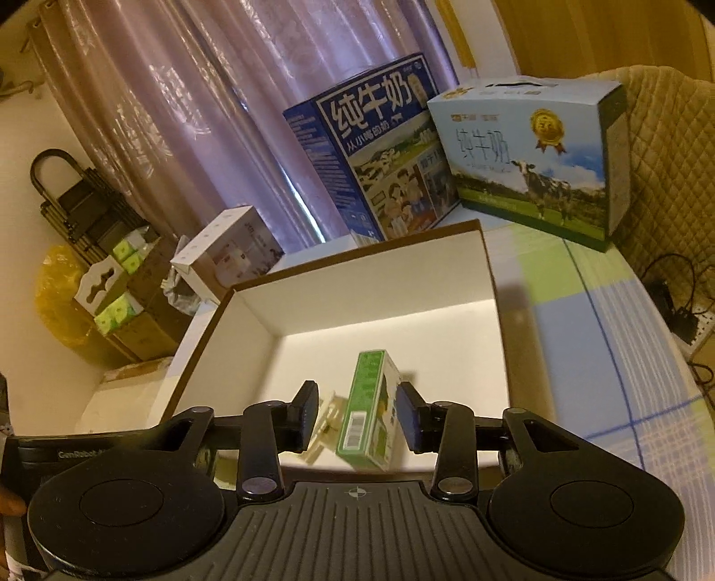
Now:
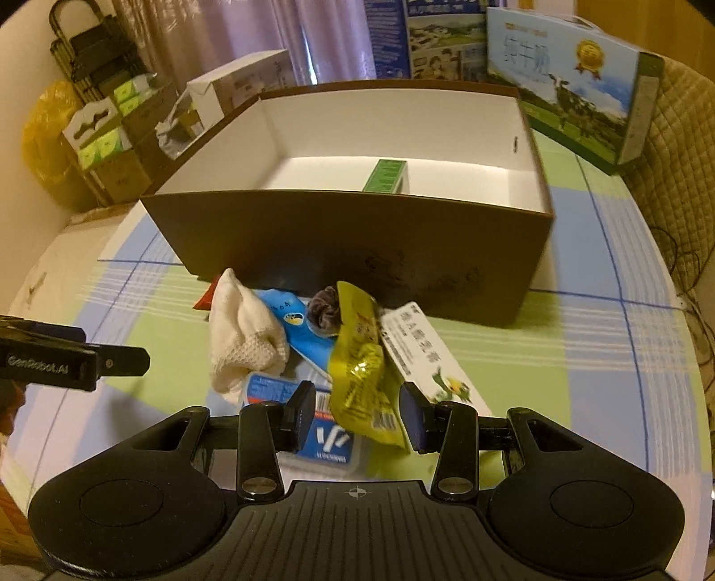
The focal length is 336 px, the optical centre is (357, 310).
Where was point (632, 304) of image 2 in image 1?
[643, 422]
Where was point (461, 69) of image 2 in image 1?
[423, 183]
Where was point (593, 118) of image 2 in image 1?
[570, 198]
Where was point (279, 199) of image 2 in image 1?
hidden
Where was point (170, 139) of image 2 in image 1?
[178, 295]
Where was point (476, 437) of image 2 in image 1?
on the gripper
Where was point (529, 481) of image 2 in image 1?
on the gripper
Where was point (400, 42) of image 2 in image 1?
[350, 186]
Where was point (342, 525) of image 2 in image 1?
on the gripper
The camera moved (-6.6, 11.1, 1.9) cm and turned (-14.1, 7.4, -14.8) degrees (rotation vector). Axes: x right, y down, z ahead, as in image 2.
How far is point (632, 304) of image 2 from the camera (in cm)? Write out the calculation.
Match in image 1: (643, 422)
Lens distortion: too large to triangulate
Depth by eye ≈ 24.8 cm
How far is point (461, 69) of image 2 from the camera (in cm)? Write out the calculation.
Match in image 1: (423, 183)
Lens distortion: too large to triangulate
Depth by eye ≈ 43.6 cm
